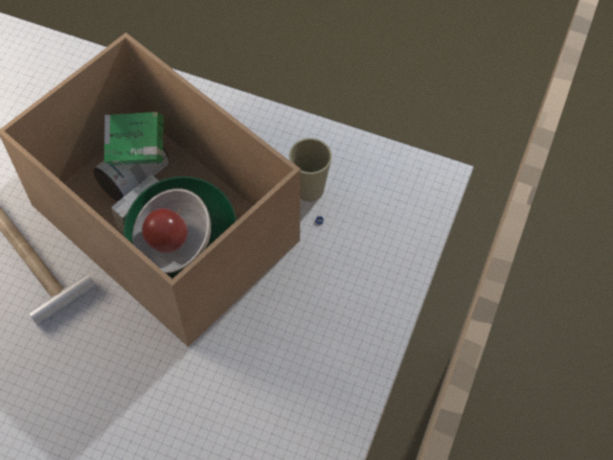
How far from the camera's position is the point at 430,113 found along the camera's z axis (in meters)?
2.754

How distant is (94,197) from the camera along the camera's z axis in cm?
168.1

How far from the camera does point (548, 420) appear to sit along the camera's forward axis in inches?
91.55

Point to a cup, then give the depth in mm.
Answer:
[311, 161], 1666 mm

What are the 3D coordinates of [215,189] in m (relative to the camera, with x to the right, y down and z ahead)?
(-0.146, -0.065, 1.590)

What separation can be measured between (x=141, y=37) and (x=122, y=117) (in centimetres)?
134.3

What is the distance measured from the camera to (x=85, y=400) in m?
1.510

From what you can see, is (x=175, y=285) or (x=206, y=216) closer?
(x=175, y=285)

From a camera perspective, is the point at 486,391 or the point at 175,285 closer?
the point at 175,285

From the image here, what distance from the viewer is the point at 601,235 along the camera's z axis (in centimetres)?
256.9

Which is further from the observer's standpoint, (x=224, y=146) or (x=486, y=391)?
(x=486, y=391)

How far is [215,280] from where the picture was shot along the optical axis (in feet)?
4.824

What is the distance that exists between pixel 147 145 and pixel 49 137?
0.156 meters

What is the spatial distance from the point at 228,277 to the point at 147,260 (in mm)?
163

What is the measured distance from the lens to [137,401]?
4.952 feet

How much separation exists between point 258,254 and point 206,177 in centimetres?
23.0

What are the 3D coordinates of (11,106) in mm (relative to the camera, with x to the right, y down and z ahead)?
(-529, -221, 1777)

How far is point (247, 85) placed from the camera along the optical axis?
2797 millimetres
